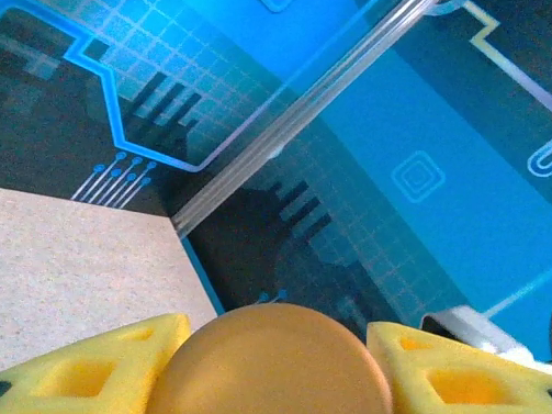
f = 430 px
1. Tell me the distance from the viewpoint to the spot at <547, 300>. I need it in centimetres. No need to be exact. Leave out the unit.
65
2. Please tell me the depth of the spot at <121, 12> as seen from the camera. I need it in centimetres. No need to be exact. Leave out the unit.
53
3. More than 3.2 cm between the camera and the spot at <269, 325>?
Yes
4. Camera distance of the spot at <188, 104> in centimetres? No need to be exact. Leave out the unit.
73
